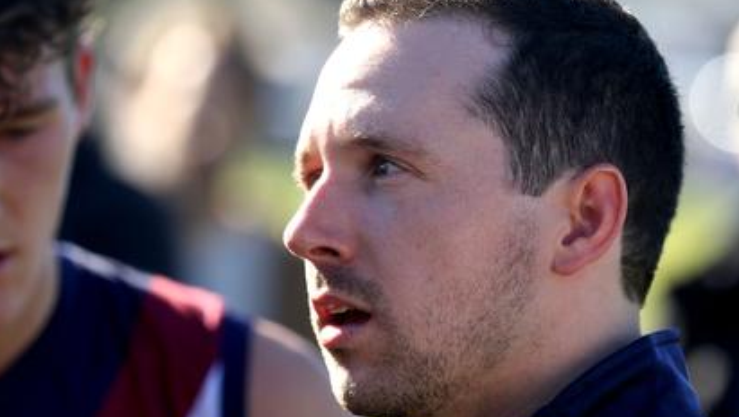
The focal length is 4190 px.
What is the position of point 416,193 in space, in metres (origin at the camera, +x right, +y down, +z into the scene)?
(0.06, -0.02, 5.58)

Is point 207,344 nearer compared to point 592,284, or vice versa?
point 592,284

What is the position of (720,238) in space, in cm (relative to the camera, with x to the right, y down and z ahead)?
(212, 18, 2531)

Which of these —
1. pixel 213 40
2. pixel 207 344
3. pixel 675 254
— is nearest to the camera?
pixel 207 344

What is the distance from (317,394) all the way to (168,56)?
24.3 feet

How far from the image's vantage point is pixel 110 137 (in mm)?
17796

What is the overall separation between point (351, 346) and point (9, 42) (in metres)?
2.13

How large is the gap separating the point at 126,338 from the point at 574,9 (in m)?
2.22

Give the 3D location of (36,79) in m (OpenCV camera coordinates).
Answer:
(-0.61, -0.24, 7.66)

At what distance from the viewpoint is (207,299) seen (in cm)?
810

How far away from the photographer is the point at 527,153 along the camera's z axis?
5626 millimetres

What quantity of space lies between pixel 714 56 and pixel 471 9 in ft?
134

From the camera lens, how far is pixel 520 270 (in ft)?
18.3

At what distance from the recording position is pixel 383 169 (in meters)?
5.62

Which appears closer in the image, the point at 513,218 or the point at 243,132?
the point at 513,218

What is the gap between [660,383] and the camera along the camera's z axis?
541cm

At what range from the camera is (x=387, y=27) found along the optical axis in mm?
5826

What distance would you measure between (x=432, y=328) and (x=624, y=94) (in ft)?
1.61

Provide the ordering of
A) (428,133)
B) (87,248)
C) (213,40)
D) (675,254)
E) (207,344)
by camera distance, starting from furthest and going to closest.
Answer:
(675,254) > (213,40) > (87,248) > (207,344) > (428,133)

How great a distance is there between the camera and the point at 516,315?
18.3 feet

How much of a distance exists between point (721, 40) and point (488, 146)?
4252 centimetres

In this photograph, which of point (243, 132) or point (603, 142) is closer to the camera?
point (603, 142)

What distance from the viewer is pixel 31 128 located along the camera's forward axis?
763 centimetres
